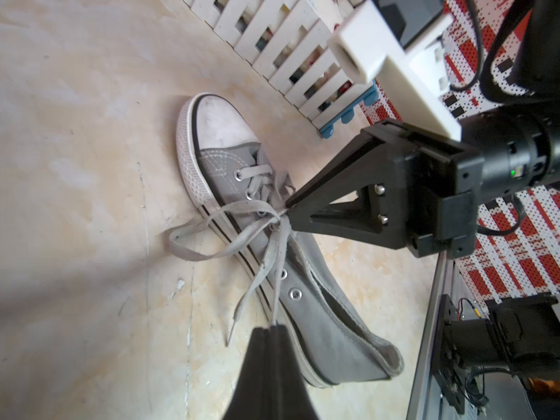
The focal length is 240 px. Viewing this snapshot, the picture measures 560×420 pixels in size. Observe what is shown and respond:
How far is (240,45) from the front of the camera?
31.0cm

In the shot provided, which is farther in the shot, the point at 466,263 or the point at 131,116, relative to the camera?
the point at 466,263

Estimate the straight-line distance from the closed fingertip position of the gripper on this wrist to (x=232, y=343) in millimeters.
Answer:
88

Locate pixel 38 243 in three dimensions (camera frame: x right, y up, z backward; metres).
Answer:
(-0.127, -0.016, -0.116)

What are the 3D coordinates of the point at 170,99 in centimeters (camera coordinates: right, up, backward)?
(-10.2, 9.6, -21.1)

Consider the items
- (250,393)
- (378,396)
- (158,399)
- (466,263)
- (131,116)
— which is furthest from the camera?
(466,263)

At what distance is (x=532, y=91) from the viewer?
0.506 ft

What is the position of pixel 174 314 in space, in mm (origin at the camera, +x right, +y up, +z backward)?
(-68, -63, -149)

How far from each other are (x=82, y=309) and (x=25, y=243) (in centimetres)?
4.2

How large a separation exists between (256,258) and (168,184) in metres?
0.087

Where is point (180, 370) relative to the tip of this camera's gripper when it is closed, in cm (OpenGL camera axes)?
(-5.5, -4.1, -4.5)

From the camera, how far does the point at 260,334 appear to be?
0.287 ft

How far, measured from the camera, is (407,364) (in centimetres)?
31.7

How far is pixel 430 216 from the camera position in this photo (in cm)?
15.2

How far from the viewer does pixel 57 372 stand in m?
0.106

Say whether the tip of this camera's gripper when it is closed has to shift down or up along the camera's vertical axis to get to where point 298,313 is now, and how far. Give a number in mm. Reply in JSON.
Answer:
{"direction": "down", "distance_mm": 20}

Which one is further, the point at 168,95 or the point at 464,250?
the point at 168,95

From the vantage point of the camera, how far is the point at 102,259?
133 mm

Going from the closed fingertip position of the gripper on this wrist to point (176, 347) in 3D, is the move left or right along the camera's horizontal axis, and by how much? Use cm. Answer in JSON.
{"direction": "left", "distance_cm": 5.9}

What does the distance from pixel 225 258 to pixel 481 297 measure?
74.1 cm

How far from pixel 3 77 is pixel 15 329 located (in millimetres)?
136

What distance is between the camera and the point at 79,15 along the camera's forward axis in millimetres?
179

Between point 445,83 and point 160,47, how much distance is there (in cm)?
24.6

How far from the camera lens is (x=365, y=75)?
0.127 meters

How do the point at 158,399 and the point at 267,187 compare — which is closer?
the point at 158,399

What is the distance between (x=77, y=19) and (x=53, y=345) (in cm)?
22.0

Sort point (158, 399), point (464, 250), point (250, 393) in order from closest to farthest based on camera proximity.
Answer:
point (250, 393) < point (158, 399) < point (464, 250)
